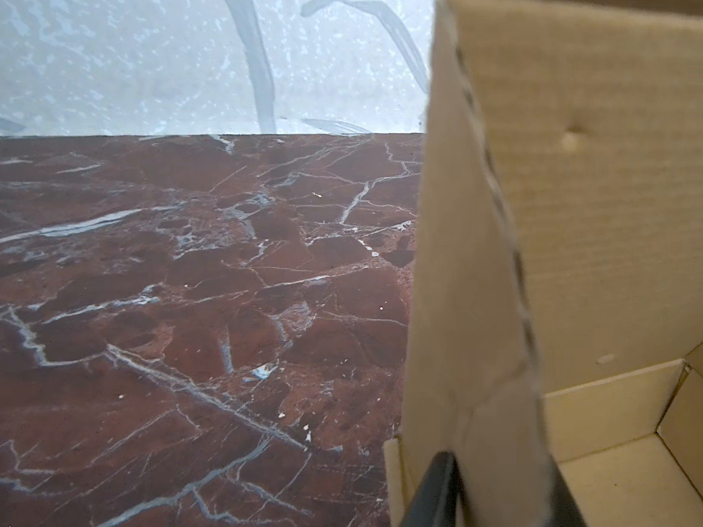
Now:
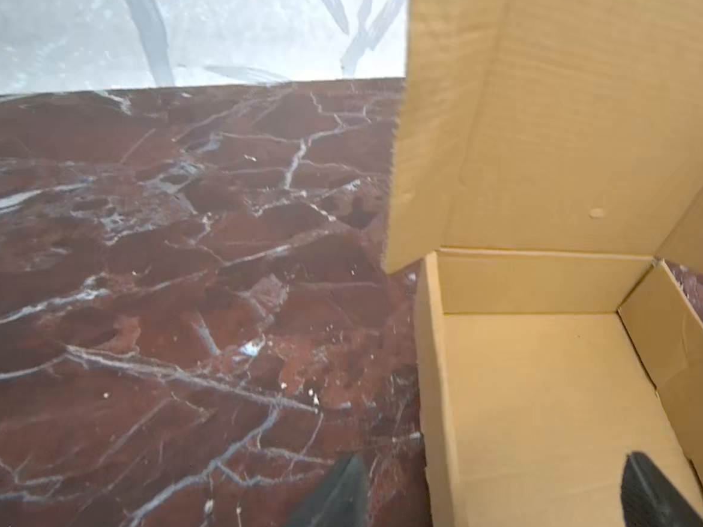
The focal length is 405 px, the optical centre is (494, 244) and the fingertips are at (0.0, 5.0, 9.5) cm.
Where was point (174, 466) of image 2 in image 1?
[152, 482]
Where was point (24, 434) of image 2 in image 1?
[41, 422]
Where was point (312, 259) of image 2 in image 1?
[345, 291]
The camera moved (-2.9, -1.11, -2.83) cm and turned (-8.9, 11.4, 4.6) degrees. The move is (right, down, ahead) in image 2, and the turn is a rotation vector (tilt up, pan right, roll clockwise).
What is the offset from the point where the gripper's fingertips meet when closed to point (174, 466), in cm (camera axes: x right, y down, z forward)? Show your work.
In image 1: (152, 482)
Lens distortion: small
With the camera's turn undone = (152, 482) rotated by (8.9, -11.4, -4.6) degrees = (50, 474)
Disparity in x = 50 - 174 = -124 px
Pixels from centre = 50 - 494 = -444 px
Depth = (focal length × move right - pixels from centre × move ahead) / disparity = (405 × (-2.9) - (-444) × (-2.83)) / (-124) = (-1174.5 - 1256.52) / (-124) = -2431.02 / (-124) = 19.6 cm
Right of the camera ≈ -15.6 cm
Down from the camera ≈ 10.1 cm
From the fingertips = (right, down, depth) - fingertips = (-15.6, 10.1, 19.6) - (0.0, 5.0, 9.5) = (-15.6, 5.1, 10.1) cm
Between the fingers? no
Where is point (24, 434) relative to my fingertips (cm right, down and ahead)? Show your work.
In image 1: (41, 422)
Lens distortion: small
With the camera's turn undone = (41, 422) rotated by (8.9, -11.4, -4.6) degrees = (-127, 437)
Disparity in x = -127 - 24 = -151 px
Pixels from centre = -127 - 494 = -621 px
Depth = (focal length × move right - pixels from centre × move ahead) / disparity = (405 × (-2.9) - (-621) × (-2.83)) / (-151) = (-1174.5 - 1757.43) / (-151) = -2931.93 / (-151) = 19.4 cm
Right of the camera ≈ -22.6 cm
Down from the camera ≈ 8.6 cm
From the fingertips = (right, down, depth) - fingertips = (-22.6, 8.6, 19.4) - (0.0, 5.0, 9.5) = (-22.6, 3.6, 9.9) cm
Between the fingers? no
